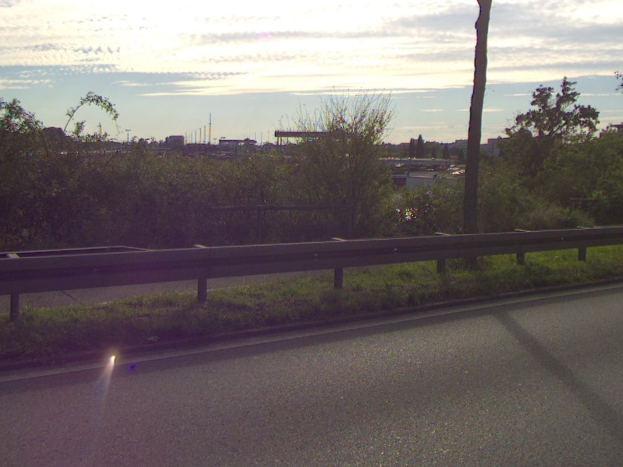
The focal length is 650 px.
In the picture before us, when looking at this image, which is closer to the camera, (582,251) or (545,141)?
(582,251)

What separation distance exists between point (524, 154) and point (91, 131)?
22.9m

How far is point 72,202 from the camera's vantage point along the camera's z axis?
899 centimetres

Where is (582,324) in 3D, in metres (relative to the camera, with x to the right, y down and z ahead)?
(2.79, 0.89, 7.50)

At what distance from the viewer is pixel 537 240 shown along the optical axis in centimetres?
1072

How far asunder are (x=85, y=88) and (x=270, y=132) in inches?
163

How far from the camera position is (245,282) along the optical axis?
786 centimetres

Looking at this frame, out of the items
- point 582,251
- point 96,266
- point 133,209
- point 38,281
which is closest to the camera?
point 38,281

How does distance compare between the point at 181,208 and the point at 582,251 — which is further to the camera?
the point at 582,251

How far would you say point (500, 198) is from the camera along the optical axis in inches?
712

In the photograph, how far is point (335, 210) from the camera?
1290 cm

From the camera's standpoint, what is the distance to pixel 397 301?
7930 millimetres

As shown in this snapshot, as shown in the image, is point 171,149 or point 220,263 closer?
point 220,263

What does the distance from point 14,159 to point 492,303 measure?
6528 mm

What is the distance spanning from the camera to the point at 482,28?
34.0 feet

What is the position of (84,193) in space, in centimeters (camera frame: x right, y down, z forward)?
(-312, -51, 871)

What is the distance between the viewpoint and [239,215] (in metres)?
11.8

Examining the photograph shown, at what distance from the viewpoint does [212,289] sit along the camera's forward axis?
703 centimetres

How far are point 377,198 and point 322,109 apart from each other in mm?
3335

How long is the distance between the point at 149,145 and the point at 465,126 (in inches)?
191

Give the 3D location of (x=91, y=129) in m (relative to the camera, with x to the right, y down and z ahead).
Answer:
(-3.60, -1.63, 10.27)

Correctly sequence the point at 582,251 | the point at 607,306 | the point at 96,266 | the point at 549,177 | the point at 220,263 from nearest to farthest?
the point at 96,266 → the point at 220,263 → the point at 607,306 → the point at 582,251 → the point at 549,177

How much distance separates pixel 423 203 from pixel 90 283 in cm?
1102
